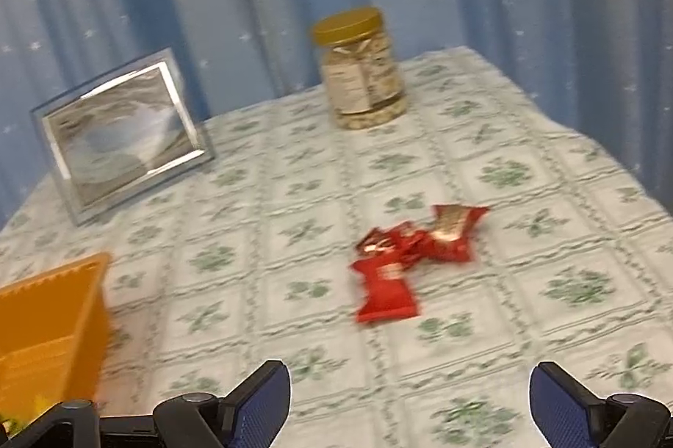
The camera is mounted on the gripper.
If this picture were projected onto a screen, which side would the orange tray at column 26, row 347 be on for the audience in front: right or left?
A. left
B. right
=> A. left
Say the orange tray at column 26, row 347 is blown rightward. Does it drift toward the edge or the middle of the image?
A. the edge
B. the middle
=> B. the middle
